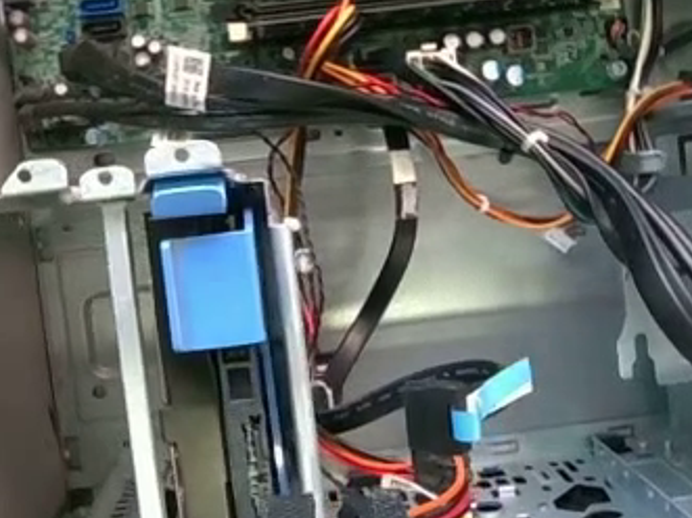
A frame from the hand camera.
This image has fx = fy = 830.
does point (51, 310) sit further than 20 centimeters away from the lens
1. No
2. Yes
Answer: 2.
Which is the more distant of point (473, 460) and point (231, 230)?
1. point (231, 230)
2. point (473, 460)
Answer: 2.
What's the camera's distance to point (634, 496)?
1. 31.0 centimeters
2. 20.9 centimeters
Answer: 1.
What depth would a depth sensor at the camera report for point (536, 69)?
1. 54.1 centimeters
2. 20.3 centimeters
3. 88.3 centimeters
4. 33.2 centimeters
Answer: 4.
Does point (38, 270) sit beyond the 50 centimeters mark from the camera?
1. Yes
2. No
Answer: 2.
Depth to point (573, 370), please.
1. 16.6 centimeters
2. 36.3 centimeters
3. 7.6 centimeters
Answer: 2.
